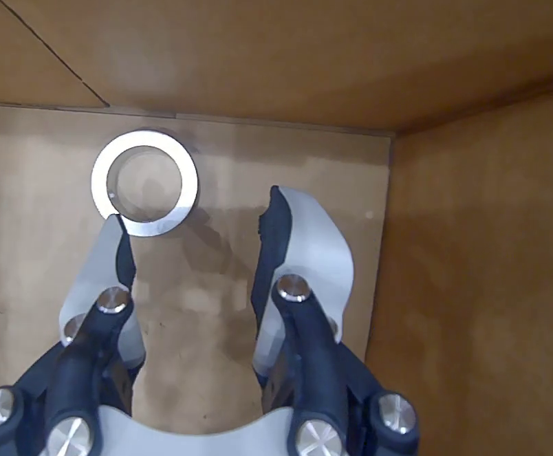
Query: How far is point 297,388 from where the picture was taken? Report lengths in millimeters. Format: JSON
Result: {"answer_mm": 71}
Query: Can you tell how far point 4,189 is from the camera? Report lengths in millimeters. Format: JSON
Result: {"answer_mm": 140}
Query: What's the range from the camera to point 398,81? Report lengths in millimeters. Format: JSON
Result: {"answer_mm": 107}
